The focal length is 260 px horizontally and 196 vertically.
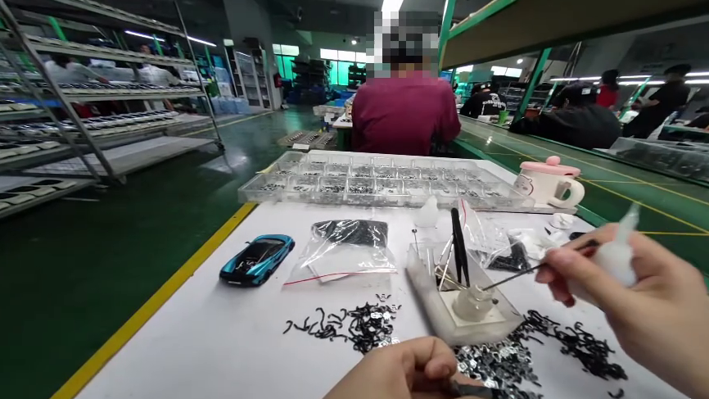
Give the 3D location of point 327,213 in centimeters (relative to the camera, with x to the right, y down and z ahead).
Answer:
(-4.3, 3.1, 44.3)

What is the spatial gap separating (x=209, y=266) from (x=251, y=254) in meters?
0.053

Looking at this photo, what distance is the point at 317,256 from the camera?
1.027 ft

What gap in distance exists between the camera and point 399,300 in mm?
247

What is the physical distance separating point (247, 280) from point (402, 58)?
1499 millimetres

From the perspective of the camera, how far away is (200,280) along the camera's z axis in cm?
28.0

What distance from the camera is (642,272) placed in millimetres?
126

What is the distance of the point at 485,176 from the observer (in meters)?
0.609

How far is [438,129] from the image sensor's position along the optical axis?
3.951 feet

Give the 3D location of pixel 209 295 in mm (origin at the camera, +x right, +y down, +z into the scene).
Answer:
(-141, 125, 262)

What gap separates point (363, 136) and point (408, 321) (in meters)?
1.057

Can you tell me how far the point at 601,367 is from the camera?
6.84 inches

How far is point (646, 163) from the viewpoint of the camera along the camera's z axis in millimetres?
963

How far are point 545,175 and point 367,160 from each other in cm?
40.7

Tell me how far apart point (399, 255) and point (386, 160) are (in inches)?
17.54

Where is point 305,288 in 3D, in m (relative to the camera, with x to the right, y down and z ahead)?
(-0.050, 0.122, 0.266)

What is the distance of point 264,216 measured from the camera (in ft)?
1.426
